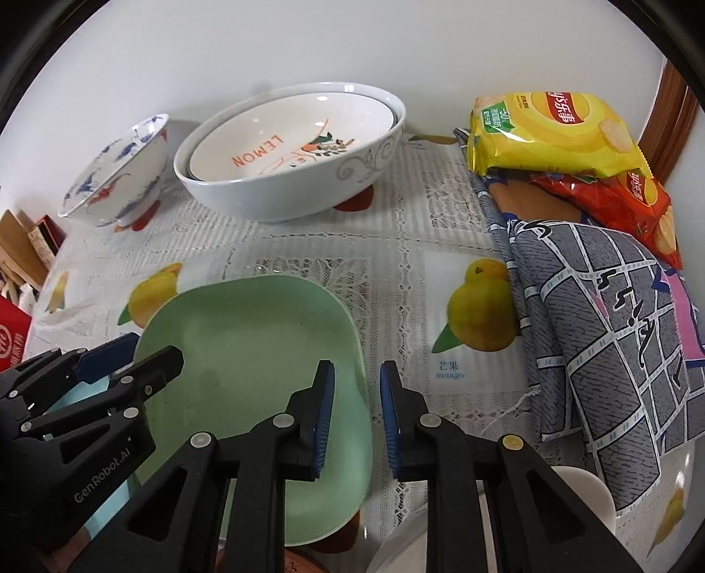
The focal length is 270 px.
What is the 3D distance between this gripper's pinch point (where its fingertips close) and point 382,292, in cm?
5.9

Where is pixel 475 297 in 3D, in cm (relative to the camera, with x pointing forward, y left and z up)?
(16.3, -7.5, 0.2)

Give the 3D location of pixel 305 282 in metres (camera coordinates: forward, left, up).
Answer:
(0.139, 0.027, 0.009)

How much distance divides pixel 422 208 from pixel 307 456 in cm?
19.8

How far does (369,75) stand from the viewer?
226mm

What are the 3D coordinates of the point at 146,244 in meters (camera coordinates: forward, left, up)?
(0.210, 0.214, 0.056)

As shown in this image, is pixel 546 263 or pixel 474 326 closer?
pixel 546 263

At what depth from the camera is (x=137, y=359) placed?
0.125 m

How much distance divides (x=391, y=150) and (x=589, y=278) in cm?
15.9

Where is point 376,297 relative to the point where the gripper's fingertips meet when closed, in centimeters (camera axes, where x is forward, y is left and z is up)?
(3.9, -1.0, 3.8)

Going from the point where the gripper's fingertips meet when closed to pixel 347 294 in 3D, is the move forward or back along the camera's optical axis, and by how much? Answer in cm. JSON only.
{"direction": "forward", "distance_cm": 4.0}

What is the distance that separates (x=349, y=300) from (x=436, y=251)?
0.233 ft

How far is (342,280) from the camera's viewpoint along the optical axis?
0.570 feet

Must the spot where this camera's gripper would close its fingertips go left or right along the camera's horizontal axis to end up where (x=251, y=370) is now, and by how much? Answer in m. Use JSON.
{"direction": "left", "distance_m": 0.062}

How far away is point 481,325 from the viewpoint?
0.157 metres

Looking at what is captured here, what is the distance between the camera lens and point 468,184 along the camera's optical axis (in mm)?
224

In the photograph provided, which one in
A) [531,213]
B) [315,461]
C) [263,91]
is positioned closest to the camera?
[315,461]

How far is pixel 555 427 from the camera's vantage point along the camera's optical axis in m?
0.105

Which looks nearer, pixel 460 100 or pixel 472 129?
pixel 472 129

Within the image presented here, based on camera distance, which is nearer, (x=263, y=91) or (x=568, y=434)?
(x=568, y=434)

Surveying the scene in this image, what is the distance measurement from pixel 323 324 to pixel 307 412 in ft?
0.215

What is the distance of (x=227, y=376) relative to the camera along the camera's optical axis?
0.465 ft

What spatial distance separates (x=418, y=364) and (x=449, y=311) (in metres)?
0.039

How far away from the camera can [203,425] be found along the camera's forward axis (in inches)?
5.15

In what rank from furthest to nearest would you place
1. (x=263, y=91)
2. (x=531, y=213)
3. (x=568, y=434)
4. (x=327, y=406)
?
1. (x=263, y=91)
2. (x=531, y=213)
3. (x=568, y=434)
4. (x=327, y=406)

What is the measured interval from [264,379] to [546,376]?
0.157 meters

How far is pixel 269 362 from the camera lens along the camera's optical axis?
144mm
